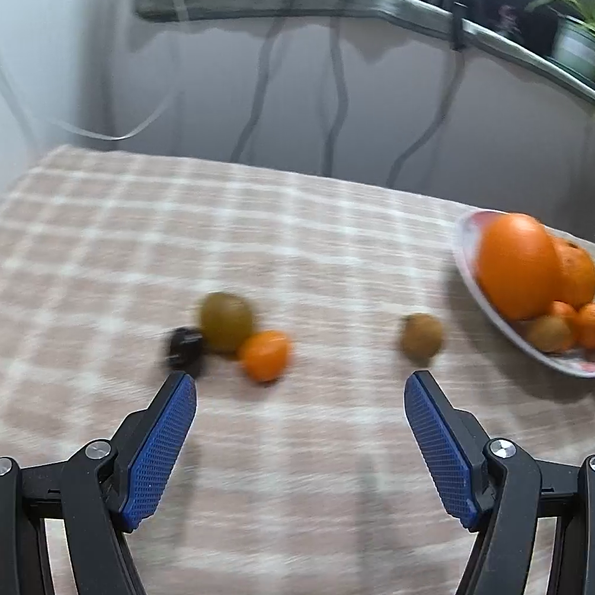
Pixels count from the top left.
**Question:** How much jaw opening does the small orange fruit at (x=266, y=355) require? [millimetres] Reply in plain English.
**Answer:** Width-wise, the small orange fruit at (x=266, y=355) comes in at 30 mm.

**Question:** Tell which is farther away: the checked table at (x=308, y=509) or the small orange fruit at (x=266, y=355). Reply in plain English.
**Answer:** Of the checked table at (x=308, y=509) and the small orange fruit at (x=266, y=355), the more remote from the camera is the small orange fruit.

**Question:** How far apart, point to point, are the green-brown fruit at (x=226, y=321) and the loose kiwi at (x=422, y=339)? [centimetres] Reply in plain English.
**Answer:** The straight-line distance between the green-brown fruit at (x=226, y=321) and the loose kiwi at (x=422, y=339) is 11.1 cm.

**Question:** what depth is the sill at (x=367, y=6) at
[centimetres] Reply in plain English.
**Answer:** The sill at (x=367, y=6) sits 34.4 cm from the camera.

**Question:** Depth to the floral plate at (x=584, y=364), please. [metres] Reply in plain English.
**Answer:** The floral plate at (x=584, y=364) lies at roughly 0.201 m from the camera.

